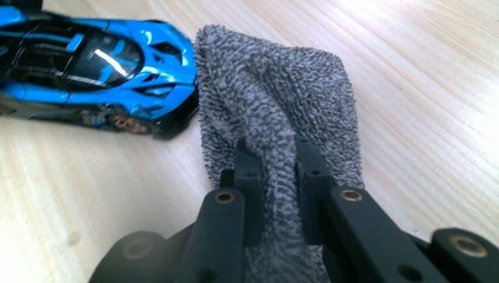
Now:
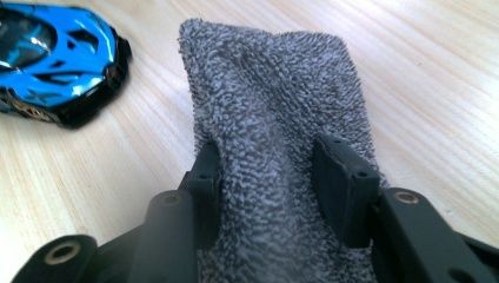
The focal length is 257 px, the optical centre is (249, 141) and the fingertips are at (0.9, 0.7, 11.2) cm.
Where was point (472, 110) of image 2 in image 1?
[445, 135]
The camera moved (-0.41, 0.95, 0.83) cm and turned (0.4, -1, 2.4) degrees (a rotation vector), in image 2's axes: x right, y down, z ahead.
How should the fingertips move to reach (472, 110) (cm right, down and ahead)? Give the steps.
In image 1: (445, 135)
Lens distortion: small
Corrected for the turn = (445, 135) rotated by (-0.4, 1, -2.4) degrees = (452, 128)
Parallax in x = 452 - 472 = -20 px
Pixels from centre = 452 - 249 = 203 px
Depth = (focal length × move right - pixels from centre × move ahead) / parallax = (257 × (-0.41) - 203 × 0.83) / (-20) = (-105.37 - 168.49) / (-20) = -273.86 / (-20) = 13.7 cm
Right of the camera ≈ 12.1 cm
Down from the camera ≈ -1.7 cm
From the fingertips = (right, down, depth) - fingertips = (12.1, -1.7, 13.7) - (0.9, 0.7, 11.2) = (11.2, -2.4, 2.5) cm
Between the fingers? no
